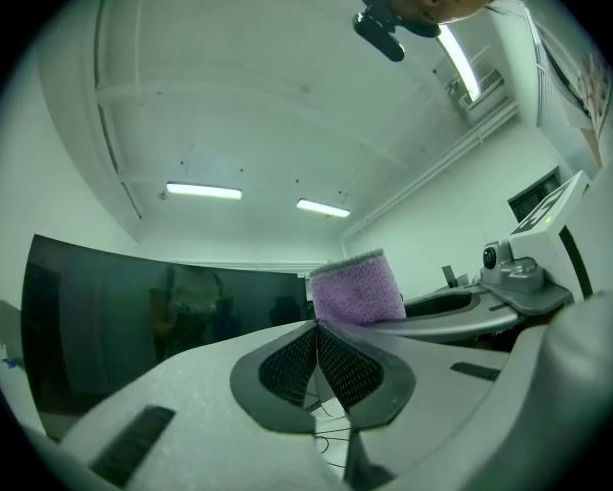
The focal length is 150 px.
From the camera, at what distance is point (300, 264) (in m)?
3.508

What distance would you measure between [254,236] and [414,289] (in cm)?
355.1

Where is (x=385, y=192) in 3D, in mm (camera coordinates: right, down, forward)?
(1902, -1291, 3290)

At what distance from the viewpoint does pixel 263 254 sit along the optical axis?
3310mm

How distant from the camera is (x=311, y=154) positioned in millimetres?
2361

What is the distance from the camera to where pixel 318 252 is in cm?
390.1

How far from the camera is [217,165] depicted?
2.249m

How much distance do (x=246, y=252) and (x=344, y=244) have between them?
2.614 meters

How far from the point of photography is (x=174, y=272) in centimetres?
21.8

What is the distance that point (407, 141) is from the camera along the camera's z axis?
6.863ft

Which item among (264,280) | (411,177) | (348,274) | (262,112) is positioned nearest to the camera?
(348,274)

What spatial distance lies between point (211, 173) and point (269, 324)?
3.012 meters

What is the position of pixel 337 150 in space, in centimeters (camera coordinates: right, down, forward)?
(52.1, -163.7, 231.9)

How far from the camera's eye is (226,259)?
9.674 feet

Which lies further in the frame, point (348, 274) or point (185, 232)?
point (185, 232)

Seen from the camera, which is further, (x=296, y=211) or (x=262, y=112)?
(x=296, y=211)

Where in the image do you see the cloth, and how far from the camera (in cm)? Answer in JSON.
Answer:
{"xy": [357, 288], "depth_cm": 10.4}

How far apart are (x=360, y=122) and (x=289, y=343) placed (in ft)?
9.057
